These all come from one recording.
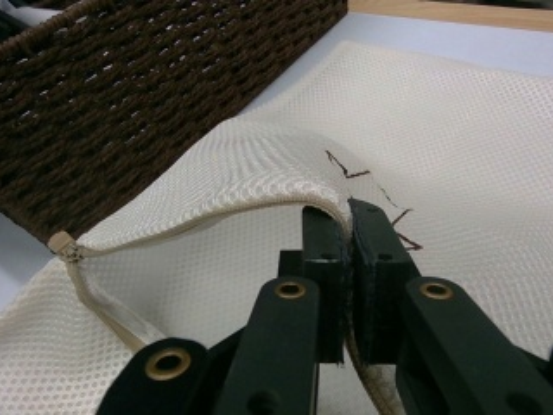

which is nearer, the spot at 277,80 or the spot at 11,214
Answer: I'd say the spot at 11,214.
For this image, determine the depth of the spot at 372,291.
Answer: The depth is 3.0 inches.
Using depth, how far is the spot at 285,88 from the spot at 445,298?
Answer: The distance is about 11.5 inches.
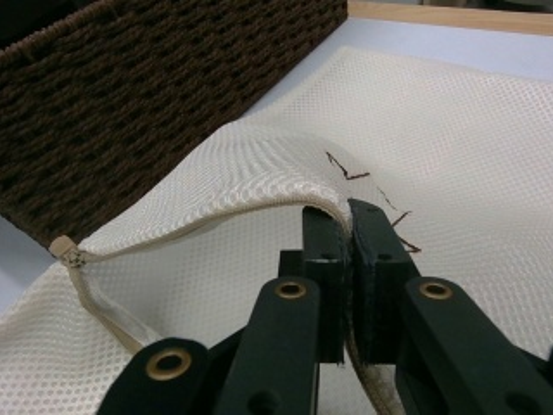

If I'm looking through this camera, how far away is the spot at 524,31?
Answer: 13.6 inches, roughly.
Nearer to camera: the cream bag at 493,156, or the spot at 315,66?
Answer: The cream bag at 493,156 is in front.
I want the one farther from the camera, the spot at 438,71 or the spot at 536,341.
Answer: The spot at 438,71, it's more distant.
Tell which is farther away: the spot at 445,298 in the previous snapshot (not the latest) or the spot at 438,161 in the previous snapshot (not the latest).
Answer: The spot at 438,161 in the previous snapshot (not the latest).
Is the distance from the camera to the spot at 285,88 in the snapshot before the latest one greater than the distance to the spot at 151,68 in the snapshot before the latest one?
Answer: yes
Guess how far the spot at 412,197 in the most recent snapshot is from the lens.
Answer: 8.7 inches from the camera.
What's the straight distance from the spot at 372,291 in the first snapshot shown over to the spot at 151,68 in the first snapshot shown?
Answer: ~8.9 inches
